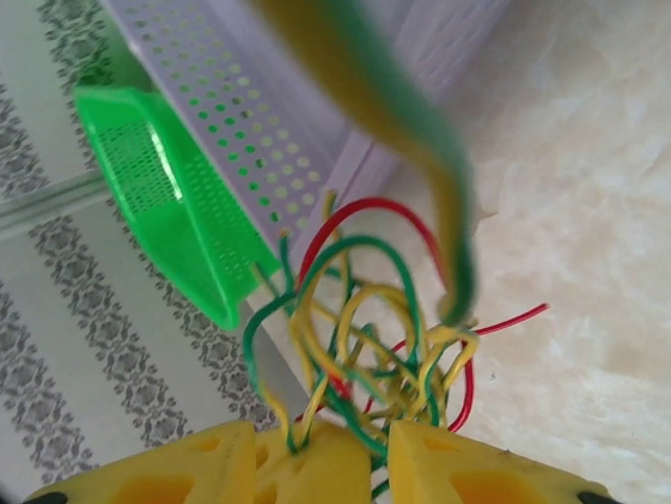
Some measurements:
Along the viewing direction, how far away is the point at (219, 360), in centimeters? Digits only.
77.1
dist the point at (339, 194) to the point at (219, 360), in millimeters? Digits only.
607
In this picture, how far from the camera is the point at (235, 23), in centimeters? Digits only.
39.3
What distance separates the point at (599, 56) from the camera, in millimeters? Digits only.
192
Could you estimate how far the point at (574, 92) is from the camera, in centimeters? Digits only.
20.6
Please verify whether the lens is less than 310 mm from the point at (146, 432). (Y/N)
N
